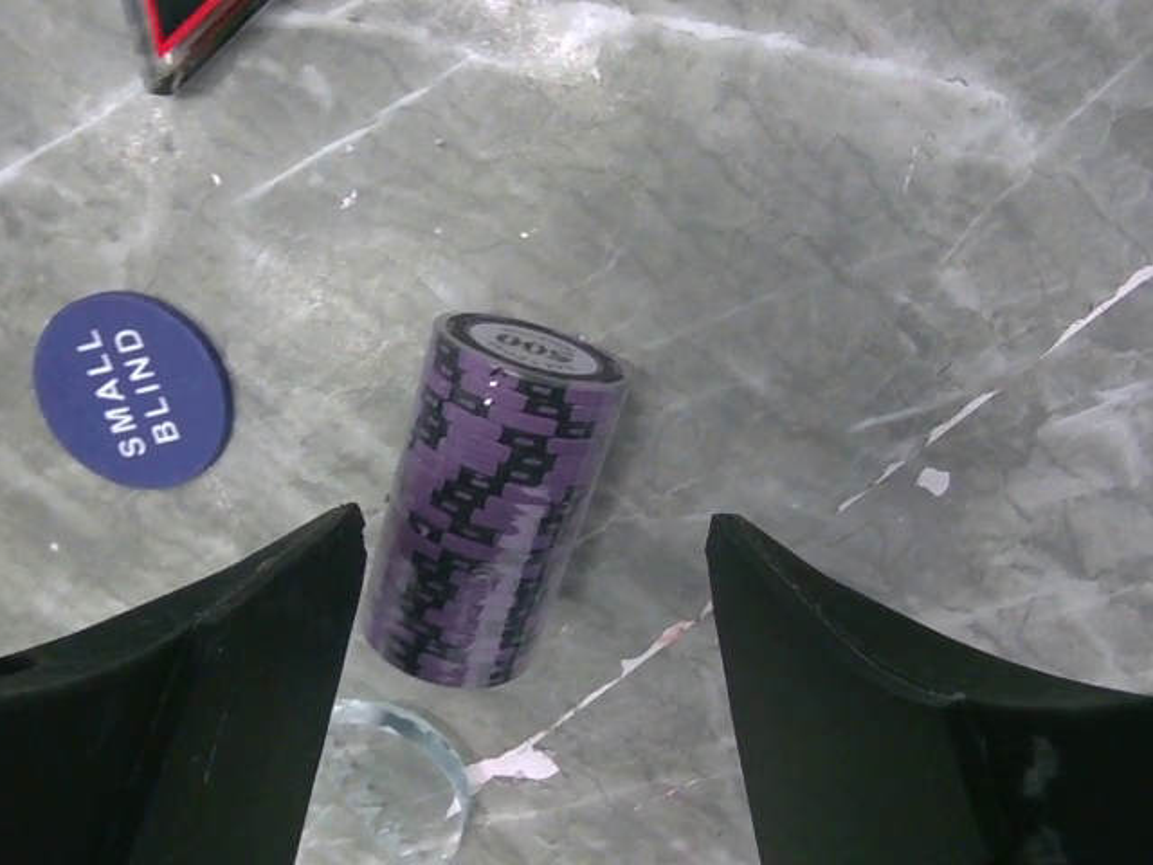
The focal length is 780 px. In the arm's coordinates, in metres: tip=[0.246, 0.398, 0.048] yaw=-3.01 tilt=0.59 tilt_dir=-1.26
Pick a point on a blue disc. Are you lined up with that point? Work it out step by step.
Blue disc: at (130, 379)
Going straight down, the gripper lands at: (531, 527)
Error right in the picture ≈ -0.098 m
Error up in the picture ≈ 0.020 m
Picture right, in the arm's axes = (cos(yaw), sin(yaw)) = (cos(-3.01), sin(-3.01)) = (-0.991, -0.131)
Picture up, in the arm's axes = (-sin(yaw), cos(yaw)) = (0.131, -0.991)
Move = error right * picture right + error up * picture up = -0.098 * (-0.991, -0.131) + 0.020 * (0.131, -0.991) = (0.100, -0.007) m
Target = tip + move = (0.246, 0.398) + (0.100, -0.007) = (0.346, 0.391) m
Length of the move = sqrt(0.100^2 + (-0.007)^2) = 0.100 m
Lined up (within 0.02 m)? 0.100 >= 0.02, so no
